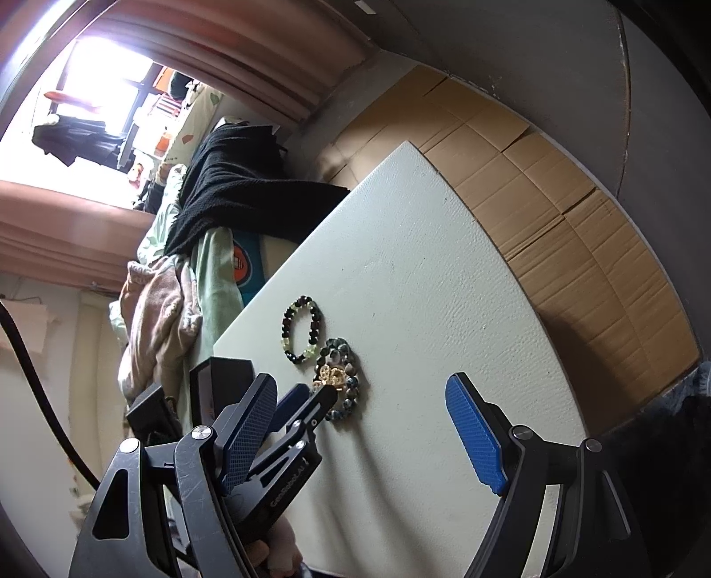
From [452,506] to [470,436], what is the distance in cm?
10.9

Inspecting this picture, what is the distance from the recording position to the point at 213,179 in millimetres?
709

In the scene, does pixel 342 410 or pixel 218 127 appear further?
pixel 218 127

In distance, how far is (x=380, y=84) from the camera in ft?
3.12

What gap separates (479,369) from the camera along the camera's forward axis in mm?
151

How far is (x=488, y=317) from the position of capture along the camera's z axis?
0.15m

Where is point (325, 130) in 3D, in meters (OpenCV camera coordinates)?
(-0.168, -0.874, 1.152)

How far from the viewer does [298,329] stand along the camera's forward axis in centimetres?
27.9

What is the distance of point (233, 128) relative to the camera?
0.89m

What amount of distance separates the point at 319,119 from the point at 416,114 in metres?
0.67

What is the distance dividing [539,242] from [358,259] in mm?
488

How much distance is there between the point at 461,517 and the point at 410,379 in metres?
0.11

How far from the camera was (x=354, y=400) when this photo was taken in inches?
8.43

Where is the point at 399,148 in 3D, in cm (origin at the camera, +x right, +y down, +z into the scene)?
(3.6, -14.5, 22.1)

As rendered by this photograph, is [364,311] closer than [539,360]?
No

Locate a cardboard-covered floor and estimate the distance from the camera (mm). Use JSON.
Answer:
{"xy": [555, 213], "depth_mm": 477}

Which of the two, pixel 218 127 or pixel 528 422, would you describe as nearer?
pixel 528 422

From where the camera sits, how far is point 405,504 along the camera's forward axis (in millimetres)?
164
